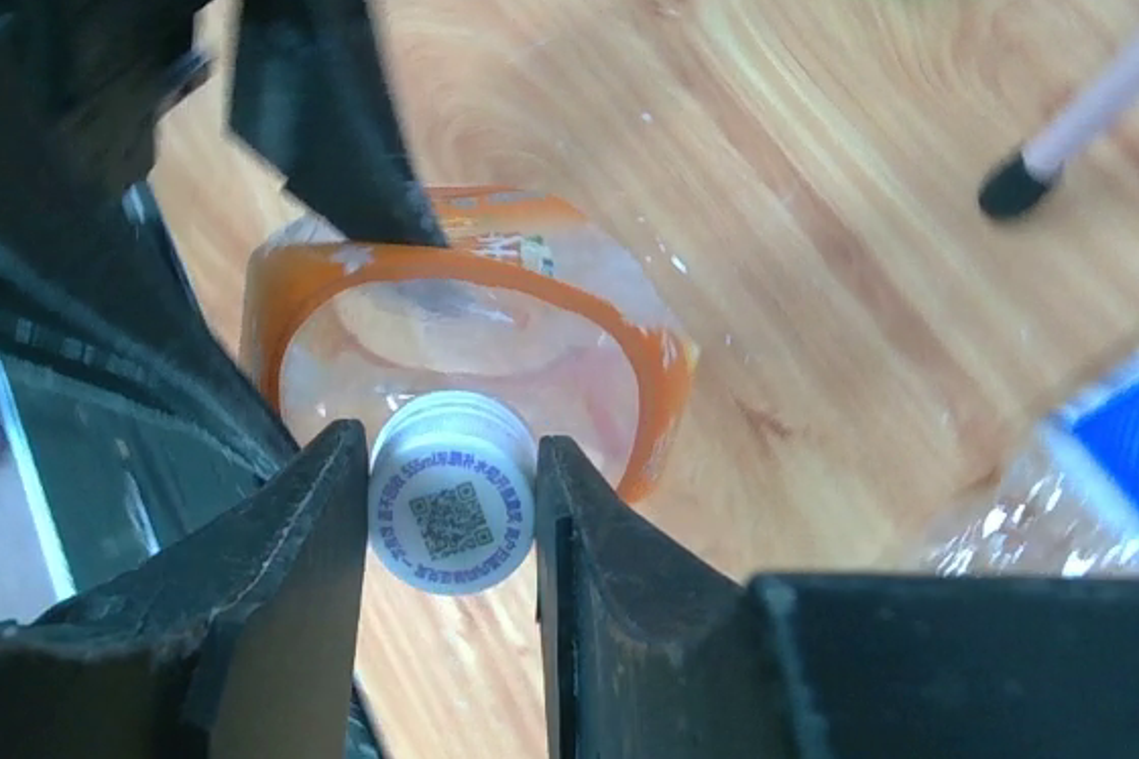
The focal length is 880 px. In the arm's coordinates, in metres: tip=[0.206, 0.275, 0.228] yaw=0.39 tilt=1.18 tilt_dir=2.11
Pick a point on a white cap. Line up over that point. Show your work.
White cap: pixel (450, 450)
Spot straight below the gripper: (452, 444)
Gap right in the image ≈ 0.003 m
Gap up in the image ≈ -0.002 m
Image right, in the arm's axes = (cos(yaw), sin(yaw)) = (cos(0.39), sin(0.39)) = (0.925, 0.380)
Image up, in the arm's axes = (-sin(yaw), cos(yaw)) = (-0.380, 0.925)
Move = gap right × image right + gap up × image up = 0.003 × (0.925, 0.380) + (-0.002) × (-0.380, 0.925) = (0.004, -0.001) m
Target = tip + move = (0.206, 0.275) + (0.004, -0.001) = (0.210, 0.274) m
Distance to move = √(0.004² + (-0.001)²) = 0.004 m
Lined up before moving (within 0.02 m)? 0.004 < 0.02, so yes
